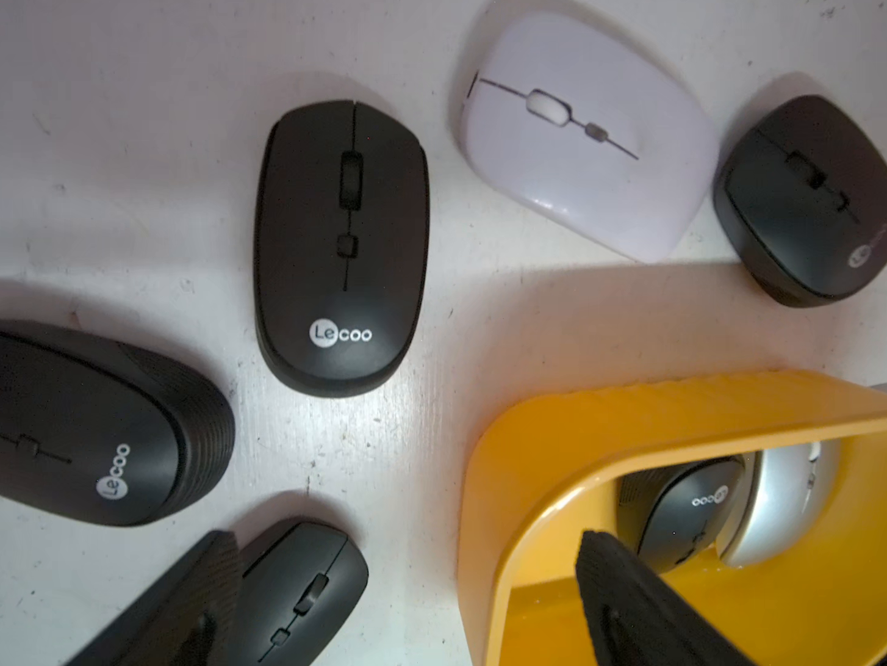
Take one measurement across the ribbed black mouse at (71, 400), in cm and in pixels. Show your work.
Real span ≈ 5.7 cm
Edge pixels: (44, 510), (89, 334)
Span in the image = sqrt((89 - 44)^2 + (510 - 334)^2) = 182 px
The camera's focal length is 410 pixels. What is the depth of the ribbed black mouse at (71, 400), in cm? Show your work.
Depth = focal length * real span / span in the image = 410 * 5.7 / 182 = 12.8 cm
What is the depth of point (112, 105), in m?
0.129
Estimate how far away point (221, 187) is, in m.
0.143
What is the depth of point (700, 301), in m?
0.203
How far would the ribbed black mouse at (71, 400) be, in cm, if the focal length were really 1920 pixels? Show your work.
Depth = focal length * real span / span in the image = 1920 * 5.7 / 182 = 60.1 cm
